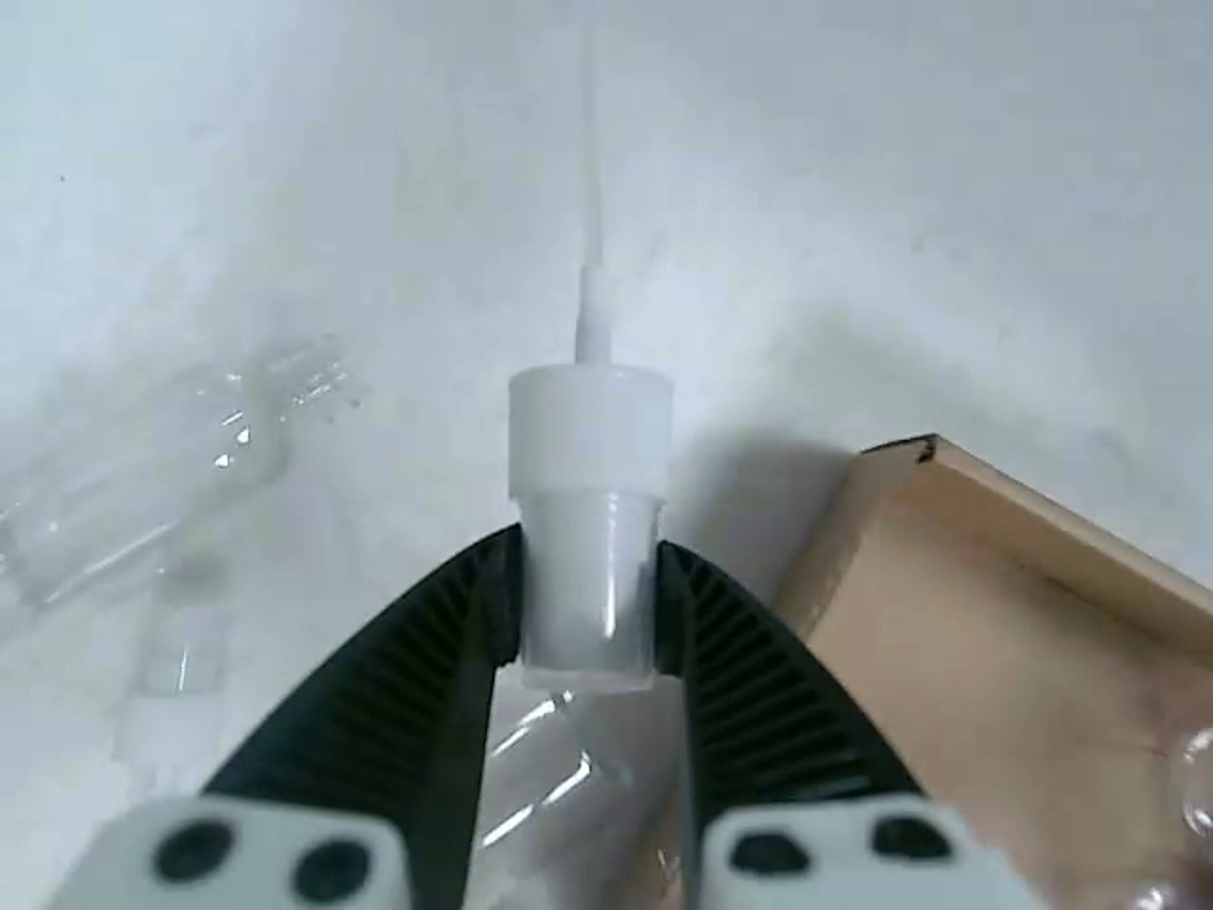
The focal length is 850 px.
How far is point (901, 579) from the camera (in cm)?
22.2
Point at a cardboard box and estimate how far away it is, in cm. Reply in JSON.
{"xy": [986, 571], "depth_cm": 22.2}
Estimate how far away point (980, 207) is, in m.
0.228
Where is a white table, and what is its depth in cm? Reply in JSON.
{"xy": [948, 190], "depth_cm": 22.8}
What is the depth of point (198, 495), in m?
0.223
